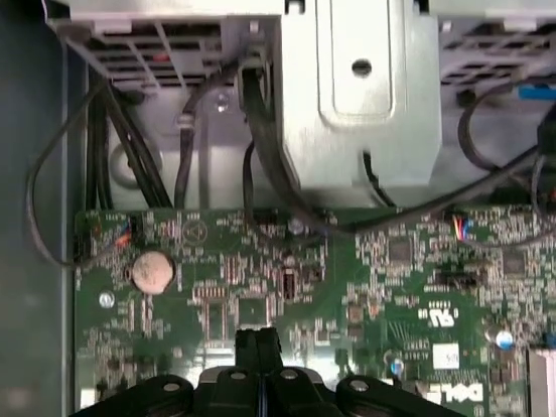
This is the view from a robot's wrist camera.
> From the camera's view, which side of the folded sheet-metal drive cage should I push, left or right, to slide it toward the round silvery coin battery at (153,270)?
right
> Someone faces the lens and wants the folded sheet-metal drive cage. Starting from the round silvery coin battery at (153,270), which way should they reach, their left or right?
left
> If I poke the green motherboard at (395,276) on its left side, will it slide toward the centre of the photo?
no
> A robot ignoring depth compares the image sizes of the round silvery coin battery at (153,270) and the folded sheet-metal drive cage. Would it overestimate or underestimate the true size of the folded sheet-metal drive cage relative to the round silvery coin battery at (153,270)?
overestimate
